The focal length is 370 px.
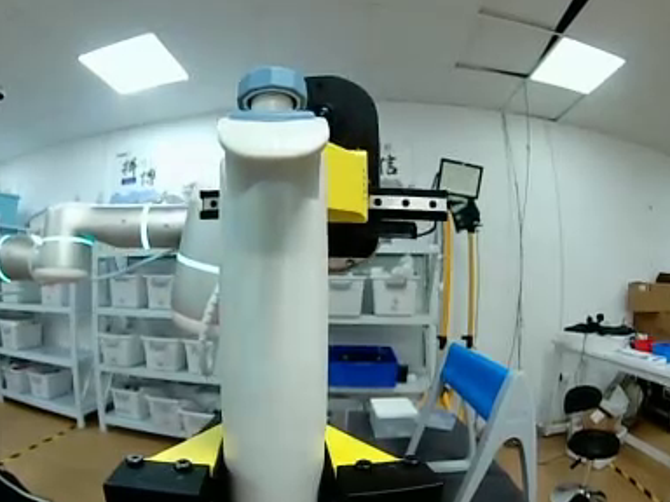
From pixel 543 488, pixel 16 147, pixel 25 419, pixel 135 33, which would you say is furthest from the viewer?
pixel 16 147

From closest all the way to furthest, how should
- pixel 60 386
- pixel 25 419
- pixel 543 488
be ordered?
pixel 543 488 → pixel 25 419 → pixel 60 386

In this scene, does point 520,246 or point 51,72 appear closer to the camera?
point 51,72

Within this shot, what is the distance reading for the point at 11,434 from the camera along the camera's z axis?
5.335 feet

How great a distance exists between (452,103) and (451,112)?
3.15 inches

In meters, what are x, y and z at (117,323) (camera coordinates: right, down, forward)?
(-1.804, 0.578, 2.650)

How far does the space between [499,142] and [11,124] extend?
14.310ft

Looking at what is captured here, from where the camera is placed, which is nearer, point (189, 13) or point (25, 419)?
point (189, 13)

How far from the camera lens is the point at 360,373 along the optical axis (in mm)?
2054

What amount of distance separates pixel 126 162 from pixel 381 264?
2364 mm

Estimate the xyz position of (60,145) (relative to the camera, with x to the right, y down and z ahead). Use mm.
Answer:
(-2762, -1208, 2932)

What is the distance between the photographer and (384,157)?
110.69 inches

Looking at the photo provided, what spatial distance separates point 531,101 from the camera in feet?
8.619

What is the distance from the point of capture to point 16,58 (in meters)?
1.495

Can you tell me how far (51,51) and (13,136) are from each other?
65.26 inches

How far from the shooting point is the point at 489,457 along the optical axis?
0.355 m

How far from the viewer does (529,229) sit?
273.0cm

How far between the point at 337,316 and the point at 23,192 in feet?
11.739

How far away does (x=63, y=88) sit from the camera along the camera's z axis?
2.047m

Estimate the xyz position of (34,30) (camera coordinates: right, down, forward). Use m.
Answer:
(-1.667, -1.416, 1.333)

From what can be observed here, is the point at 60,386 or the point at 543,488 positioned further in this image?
the point at 60,386

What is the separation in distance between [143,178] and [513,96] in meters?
3.184

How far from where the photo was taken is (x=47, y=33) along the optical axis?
1417 mm
